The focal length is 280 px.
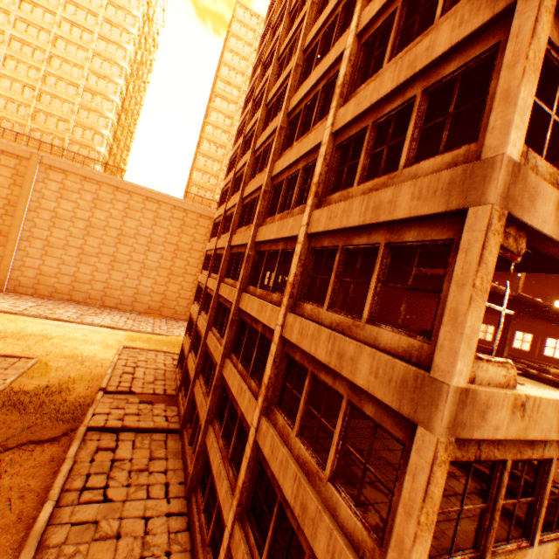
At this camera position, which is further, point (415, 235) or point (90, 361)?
point (90, 361)

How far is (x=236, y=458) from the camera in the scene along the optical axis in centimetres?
1057

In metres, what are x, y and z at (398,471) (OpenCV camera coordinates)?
(1.71, 2.75, 4.02)

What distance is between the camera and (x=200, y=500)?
1142 centimetres

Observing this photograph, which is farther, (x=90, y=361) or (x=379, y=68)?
(x=90, y=361)

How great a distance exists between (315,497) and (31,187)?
48322 millimetres

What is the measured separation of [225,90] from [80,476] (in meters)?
61.9

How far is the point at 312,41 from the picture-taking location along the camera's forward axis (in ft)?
39.9

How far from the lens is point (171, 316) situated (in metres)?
44.6

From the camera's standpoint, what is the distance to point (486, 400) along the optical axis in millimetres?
3781

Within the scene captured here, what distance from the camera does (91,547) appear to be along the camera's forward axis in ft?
30.9

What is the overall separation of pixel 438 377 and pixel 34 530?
13758 millimetres

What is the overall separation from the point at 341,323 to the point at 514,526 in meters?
5.66

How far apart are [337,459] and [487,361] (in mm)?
3103

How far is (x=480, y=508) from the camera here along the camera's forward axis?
443 centimetres

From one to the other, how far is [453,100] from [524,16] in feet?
3.77

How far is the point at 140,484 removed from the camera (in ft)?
41.1

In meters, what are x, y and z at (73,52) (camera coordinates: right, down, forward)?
(-33.00, -36.37, 44.84)

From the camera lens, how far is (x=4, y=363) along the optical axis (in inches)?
824

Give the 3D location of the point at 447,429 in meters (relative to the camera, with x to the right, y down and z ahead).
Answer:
(2.11, 1.88, 3.51)

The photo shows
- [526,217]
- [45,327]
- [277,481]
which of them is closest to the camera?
[526,217]

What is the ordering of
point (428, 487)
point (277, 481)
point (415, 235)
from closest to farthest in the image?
point (428, 487) → point (415, 235) → point (277, 481)

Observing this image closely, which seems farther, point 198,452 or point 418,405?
point 198,452
